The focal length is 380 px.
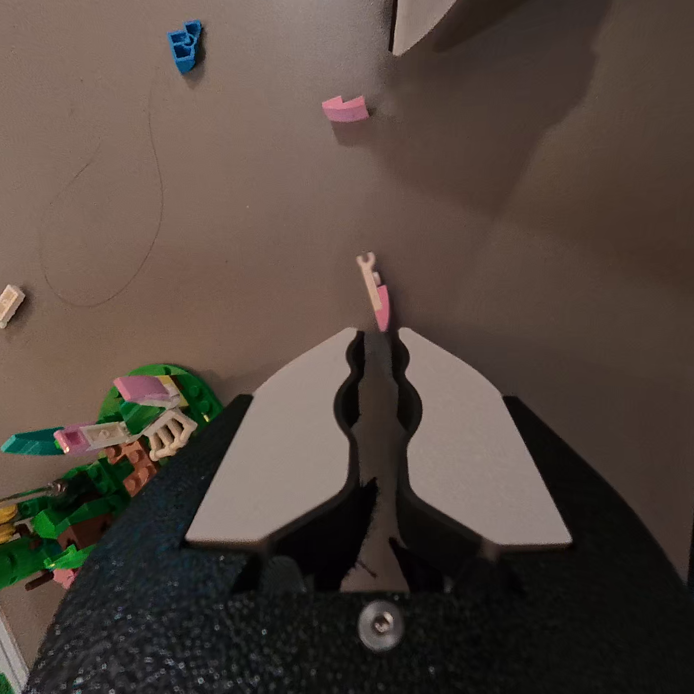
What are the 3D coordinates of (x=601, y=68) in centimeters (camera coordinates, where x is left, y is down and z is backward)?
(-9.0, -9.6, -12.9)

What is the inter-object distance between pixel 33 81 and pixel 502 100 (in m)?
0.220

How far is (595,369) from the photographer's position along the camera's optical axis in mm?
126

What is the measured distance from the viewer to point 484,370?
136mm

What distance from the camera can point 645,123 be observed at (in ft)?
0.408

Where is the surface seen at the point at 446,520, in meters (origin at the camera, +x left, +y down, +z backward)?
(-0.018, 0.030, -0.064)

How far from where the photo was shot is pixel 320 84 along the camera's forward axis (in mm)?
160

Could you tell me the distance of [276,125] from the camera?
0.540 ft

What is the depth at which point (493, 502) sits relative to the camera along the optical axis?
6.6cm

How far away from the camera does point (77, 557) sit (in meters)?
0.141

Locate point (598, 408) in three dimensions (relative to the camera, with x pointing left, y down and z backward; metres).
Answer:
(-0.088, 0.022, -0.125)

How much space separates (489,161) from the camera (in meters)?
0.139

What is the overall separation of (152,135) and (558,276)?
18.3 centimetres

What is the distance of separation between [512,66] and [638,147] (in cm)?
5.3

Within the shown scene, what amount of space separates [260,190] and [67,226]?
0.100 m

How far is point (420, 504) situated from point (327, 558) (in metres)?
0.021

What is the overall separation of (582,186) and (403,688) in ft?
0.494

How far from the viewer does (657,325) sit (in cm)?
12.0
